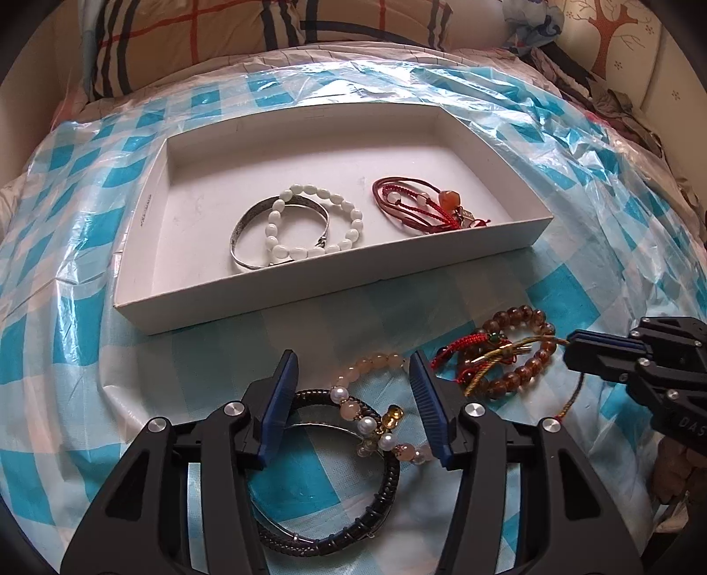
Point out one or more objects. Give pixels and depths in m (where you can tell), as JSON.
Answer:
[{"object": "white oval bead bracelet", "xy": [309, 220]}, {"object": "orange stone", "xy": [449, 200], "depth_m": 0.185}, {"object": "black braided leather bracelet", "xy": [353, 526]}, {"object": "silver metal bangle", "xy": [248, 225]}, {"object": "flat white cardboard box", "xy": [309, 291], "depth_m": 0.142}]

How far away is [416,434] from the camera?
119 millimetres

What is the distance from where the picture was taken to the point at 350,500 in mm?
97

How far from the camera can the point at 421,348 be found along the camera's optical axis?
0.14 meters

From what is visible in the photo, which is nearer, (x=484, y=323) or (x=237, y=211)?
(x=484, y=323)

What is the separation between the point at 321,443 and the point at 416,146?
0.27 meters

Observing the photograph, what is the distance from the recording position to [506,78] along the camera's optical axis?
441 mm

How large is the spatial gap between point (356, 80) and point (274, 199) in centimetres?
36.4

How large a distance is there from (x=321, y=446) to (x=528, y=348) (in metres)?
0.13

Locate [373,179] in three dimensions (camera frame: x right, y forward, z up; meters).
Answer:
(0.019, 0.211, 0.090)

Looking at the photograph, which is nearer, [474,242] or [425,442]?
[425,442]

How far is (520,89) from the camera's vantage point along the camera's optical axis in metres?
0.42

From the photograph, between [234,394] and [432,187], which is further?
[432,187]

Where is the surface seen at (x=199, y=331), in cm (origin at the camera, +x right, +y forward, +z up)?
(-8.4, 13.4, -2.3)

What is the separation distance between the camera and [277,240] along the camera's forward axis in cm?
16.4

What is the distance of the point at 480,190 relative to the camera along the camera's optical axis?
221 millimetres

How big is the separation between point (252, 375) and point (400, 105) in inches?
10.85

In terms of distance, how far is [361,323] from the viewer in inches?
5.82
